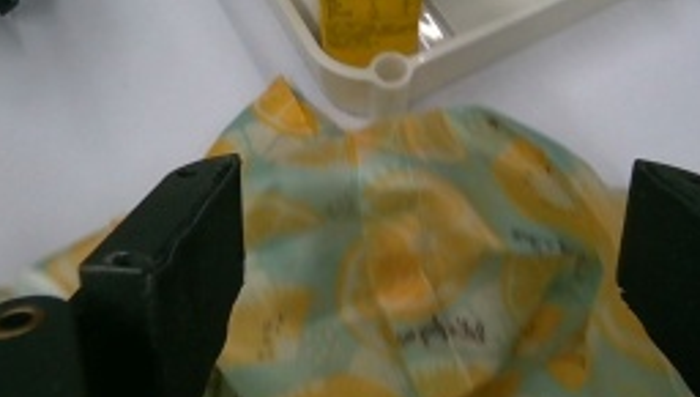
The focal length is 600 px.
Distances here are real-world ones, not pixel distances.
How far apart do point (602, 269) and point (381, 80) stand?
107mm

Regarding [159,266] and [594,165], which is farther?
[594,165]

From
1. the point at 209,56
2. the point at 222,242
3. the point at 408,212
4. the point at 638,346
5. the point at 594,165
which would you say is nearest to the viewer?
the point at 222,242

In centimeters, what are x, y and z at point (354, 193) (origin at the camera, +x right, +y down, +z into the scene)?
(0.1, -0.2, 16.2)

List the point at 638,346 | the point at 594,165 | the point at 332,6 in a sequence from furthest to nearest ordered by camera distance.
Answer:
1. the point at 594,165
2. the point at 332,6
3. the point at 638,346

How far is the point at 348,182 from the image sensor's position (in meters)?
0.161

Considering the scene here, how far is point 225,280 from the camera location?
91 mm

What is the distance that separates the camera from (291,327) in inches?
6.78

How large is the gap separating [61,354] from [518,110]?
0.232 meters

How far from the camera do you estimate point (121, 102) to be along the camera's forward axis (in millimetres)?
265

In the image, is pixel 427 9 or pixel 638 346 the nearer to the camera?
pixel 638 346

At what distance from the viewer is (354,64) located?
0.859 feet

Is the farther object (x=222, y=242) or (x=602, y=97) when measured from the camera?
(x=602, y=97)

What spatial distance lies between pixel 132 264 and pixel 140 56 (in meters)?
0.231

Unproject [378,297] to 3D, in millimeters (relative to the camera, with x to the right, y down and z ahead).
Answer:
(8, 28, 174)

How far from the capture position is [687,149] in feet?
0.839

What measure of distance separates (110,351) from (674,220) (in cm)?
7.6

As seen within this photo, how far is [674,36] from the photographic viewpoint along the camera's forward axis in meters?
0.279

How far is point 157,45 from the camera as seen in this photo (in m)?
0.277

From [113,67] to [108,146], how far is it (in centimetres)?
4.2

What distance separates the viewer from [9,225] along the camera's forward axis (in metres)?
0.244

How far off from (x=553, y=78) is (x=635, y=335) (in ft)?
0.526

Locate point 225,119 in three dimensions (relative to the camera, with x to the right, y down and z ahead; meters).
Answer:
(-0.054, -0.035, 0.260)
